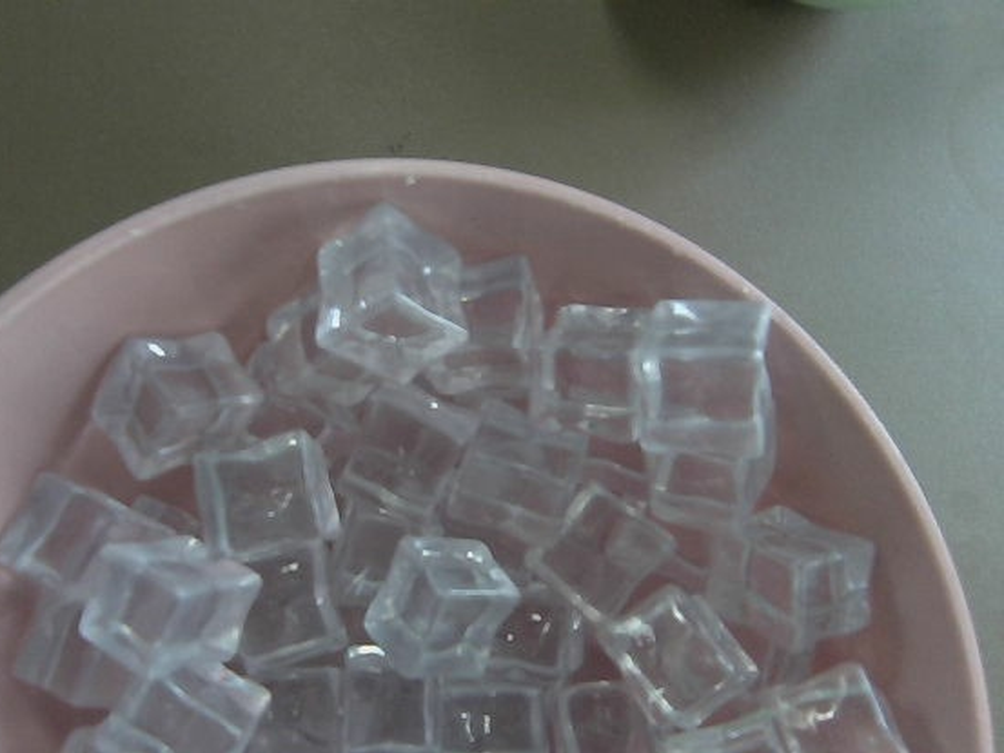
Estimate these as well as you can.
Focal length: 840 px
### Does the ice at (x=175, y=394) come in narrower than 2.2 inches? Return a boolean.
True

### State which way the ice must move sideways for it to be horizontally centred in the photo.
Right.

